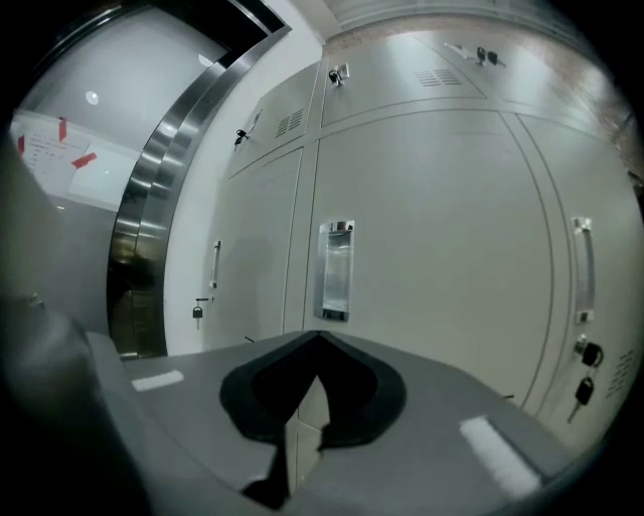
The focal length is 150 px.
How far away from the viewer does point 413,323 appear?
0.12 m

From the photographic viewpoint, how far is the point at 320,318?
16.2 cm

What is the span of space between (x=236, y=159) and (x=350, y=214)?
15.59 inches

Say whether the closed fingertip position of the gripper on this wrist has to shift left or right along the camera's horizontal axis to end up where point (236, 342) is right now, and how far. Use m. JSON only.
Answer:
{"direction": "left", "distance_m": 0.149}

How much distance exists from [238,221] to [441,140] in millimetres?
343

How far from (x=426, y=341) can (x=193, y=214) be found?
20.61 inches

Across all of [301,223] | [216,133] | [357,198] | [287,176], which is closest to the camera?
[357,198]

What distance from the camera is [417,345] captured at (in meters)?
0.11

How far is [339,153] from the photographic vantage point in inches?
7.13

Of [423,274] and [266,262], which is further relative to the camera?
[266,262]

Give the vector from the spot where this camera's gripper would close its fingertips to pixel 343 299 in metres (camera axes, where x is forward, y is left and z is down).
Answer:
(0.046, -0.028, -0.009)

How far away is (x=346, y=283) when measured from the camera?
0.15 meters

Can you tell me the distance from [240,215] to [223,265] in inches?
4.34

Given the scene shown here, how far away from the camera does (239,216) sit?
278 millimetres

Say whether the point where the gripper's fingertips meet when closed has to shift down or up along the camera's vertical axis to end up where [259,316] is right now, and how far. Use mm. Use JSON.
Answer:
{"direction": "down", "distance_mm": 38}

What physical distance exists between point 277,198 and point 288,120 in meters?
0.21

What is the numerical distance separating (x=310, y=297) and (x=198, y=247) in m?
0.37

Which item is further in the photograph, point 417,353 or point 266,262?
point 266,262

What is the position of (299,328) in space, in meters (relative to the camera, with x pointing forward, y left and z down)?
(0.175, 0.028, 0.087)

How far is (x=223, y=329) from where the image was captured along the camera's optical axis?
261 millimetres

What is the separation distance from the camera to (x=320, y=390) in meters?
0.15

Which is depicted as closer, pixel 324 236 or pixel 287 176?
pixel 324 236

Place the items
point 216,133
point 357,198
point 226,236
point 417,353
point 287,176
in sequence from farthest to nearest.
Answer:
point 216,133 → point 226,236 → point 287,176 → point 357,198 → point 417,353

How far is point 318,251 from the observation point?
0.17m

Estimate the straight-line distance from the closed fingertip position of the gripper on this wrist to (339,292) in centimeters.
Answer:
5.7

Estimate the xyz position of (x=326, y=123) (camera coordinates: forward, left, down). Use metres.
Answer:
(0.204, -0.006, -0.220)

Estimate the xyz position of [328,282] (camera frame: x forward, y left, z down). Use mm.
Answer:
(163, -6, 28)
